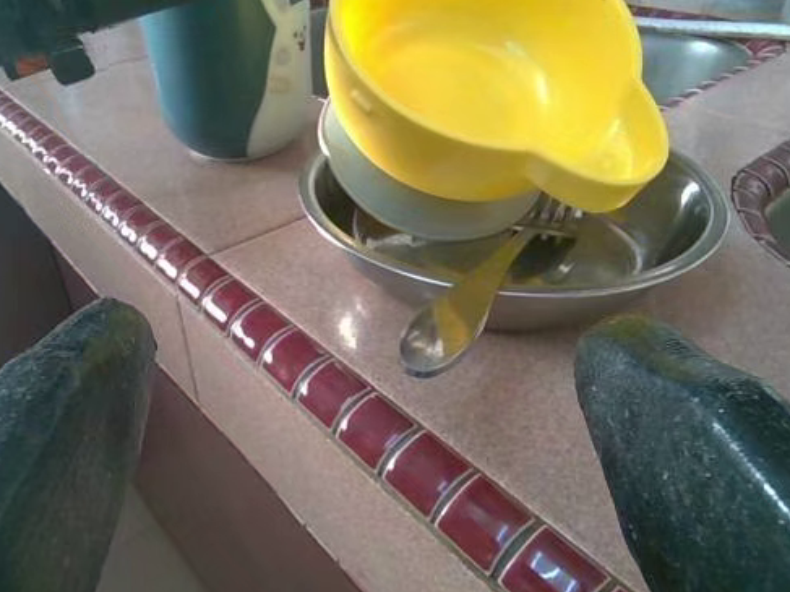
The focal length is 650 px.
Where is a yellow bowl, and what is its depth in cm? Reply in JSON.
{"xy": [484, 51], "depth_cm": 25.5}
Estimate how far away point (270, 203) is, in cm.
29.3
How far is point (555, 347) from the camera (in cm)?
20.1
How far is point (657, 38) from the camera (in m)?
0.537
